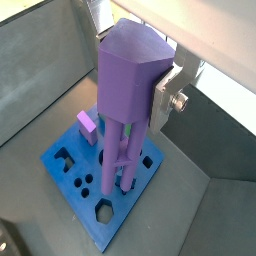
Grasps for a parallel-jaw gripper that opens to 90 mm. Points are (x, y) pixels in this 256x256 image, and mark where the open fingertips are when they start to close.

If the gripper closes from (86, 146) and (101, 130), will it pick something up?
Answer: Yes

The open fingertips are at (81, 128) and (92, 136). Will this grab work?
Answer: No

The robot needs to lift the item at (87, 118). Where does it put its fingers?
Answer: [[77, 136], [96, 122]]

